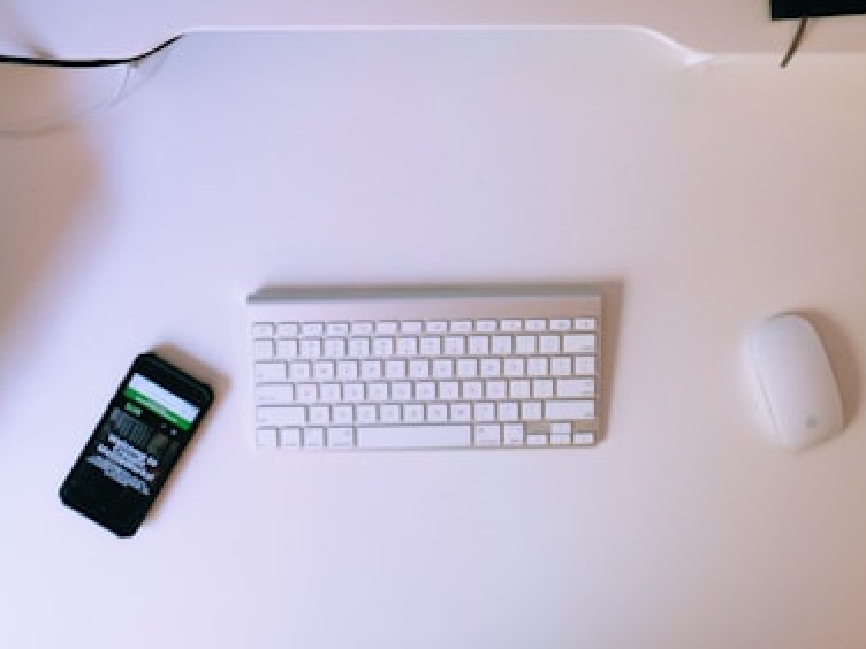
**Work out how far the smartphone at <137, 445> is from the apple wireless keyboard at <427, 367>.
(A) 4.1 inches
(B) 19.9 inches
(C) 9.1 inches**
(C) 9.1 inches

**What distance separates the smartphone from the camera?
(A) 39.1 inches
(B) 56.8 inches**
(A) 39.1 inches

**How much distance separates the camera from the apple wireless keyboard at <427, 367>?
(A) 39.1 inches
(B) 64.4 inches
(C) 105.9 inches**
(A) 39.1 inches

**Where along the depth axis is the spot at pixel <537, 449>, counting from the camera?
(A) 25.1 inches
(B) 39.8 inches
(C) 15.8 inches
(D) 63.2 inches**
(B) 39.8 inches

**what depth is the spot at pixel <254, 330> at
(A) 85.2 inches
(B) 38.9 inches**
(B) 38.9 inches

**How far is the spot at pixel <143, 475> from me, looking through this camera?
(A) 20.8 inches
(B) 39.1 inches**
(B) 39.1 inches

